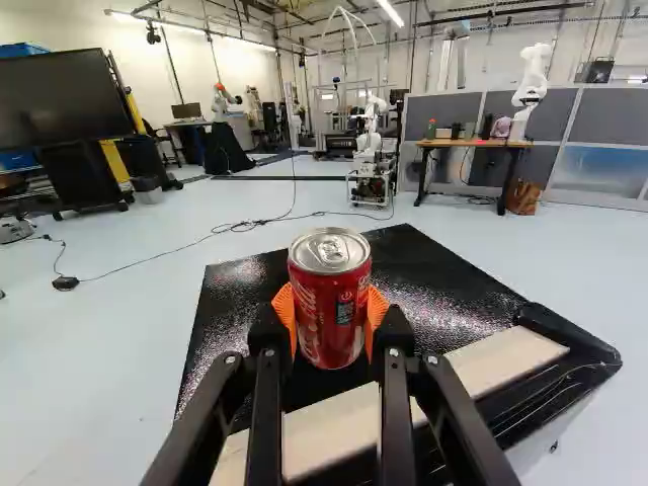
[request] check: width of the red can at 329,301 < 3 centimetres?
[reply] Nope.
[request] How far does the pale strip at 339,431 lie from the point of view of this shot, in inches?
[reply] 9.0 inches.
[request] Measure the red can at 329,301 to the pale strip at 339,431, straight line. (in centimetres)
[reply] 15.0 centimetres.
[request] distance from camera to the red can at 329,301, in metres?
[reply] 0.163 metres.
